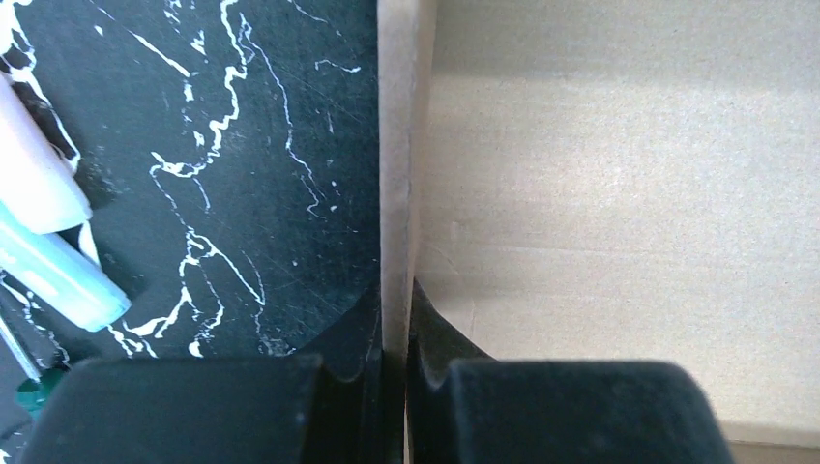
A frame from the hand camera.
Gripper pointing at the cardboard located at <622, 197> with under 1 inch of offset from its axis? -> No.
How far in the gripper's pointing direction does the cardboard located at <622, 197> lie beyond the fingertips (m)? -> Around 0.011 meters forward.
